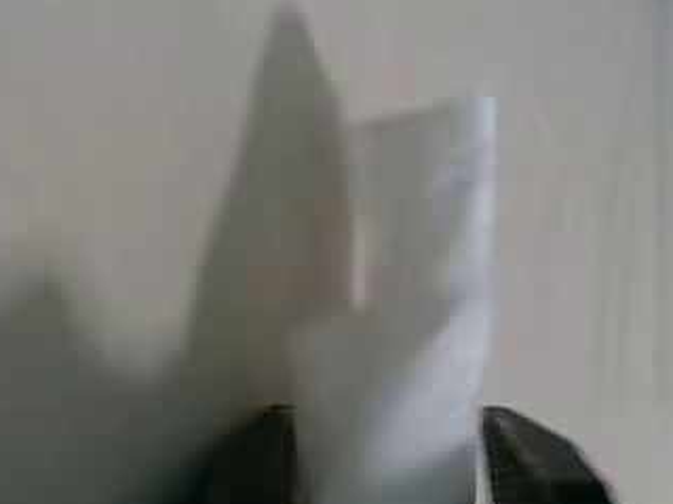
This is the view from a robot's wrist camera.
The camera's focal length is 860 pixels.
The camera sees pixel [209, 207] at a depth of 9.9 cm.
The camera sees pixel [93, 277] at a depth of 8.1 cm.
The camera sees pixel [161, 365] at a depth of 8.9 cm.
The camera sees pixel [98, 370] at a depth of 8.0 cm.
